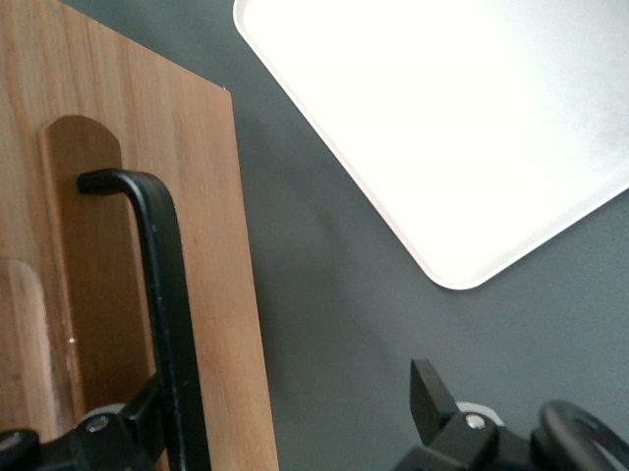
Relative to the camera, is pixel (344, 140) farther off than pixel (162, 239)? Yes.
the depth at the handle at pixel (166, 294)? Approx. 11.7cm.
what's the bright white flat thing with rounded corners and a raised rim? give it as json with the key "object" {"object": "tray"}
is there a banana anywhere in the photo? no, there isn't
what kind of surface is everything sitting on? it's a plain, smooth dark grey surface.
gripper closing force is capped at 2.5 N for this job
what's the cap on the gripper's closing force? 2.5 N
